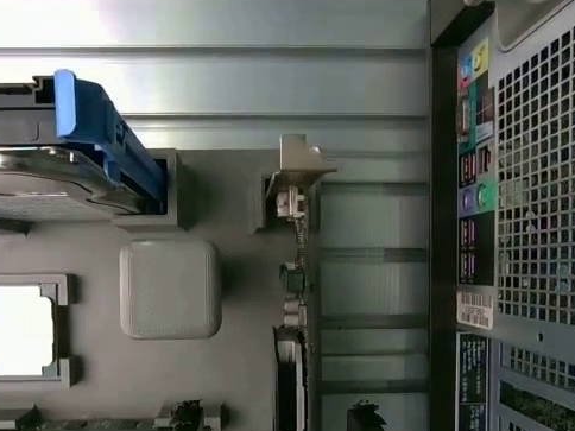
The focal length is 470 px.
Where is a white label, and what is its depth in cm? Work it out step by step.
Pixel: (473, 305)
Edge pixels: (473, 326), (476, 292)
Apparent size = sqrt((476 - 473)^2 + (326 - 292)^2) = 34 px
Real size: about 1.8 cm
Depth = focal length * real size / apparent size = 470 * 1.8 / 34 = 24.9 cm
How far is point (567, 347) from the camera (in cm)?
17.6
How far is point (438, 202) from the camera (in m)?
0.262
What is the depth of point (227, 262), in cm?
27.3
